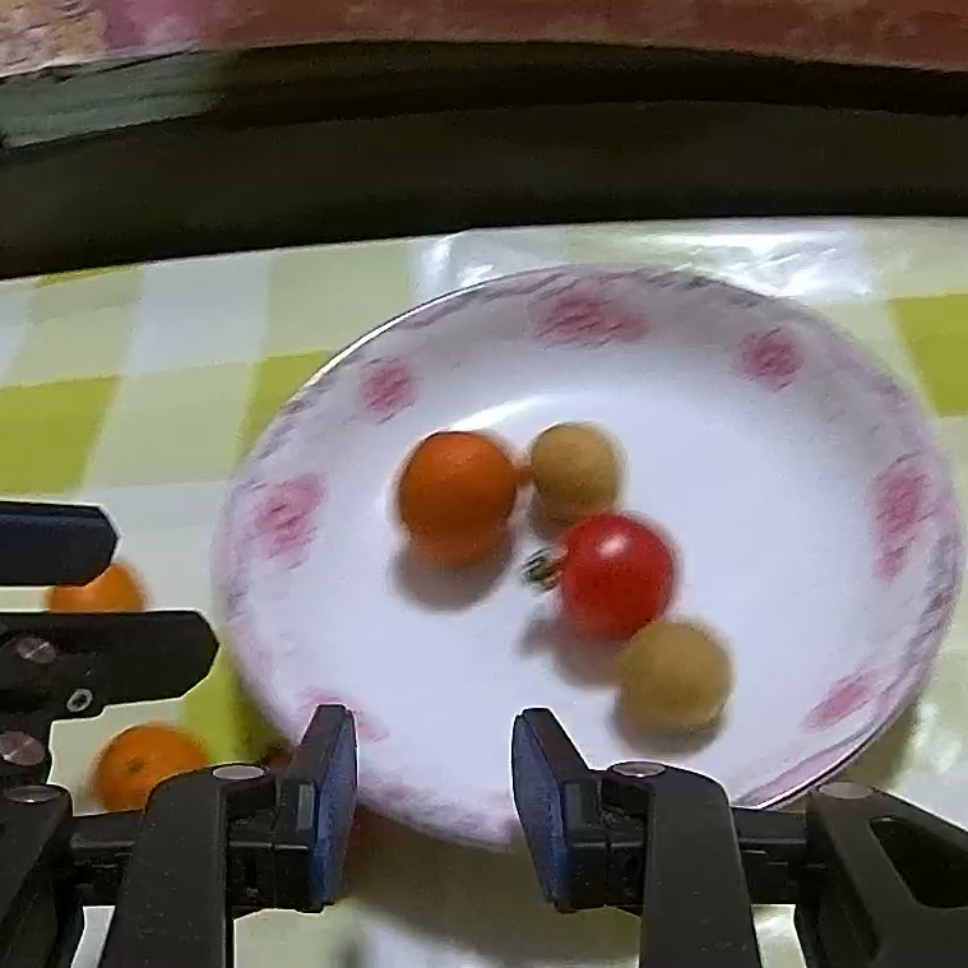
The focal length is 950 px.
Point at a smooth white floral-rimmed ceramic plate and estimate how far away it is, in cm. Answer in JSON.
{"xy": [788, 468], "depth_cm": 24.8}
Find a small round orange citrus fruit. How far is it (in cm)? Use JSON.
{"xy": [455, 491], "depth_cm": 23.4}
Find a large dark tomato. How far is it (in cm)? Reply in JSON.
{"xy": [611, 566], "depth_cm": 21.5}
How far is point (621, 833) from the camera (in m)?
0.098
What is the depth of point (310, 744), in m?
0.121
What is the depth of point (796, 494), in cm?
24.3
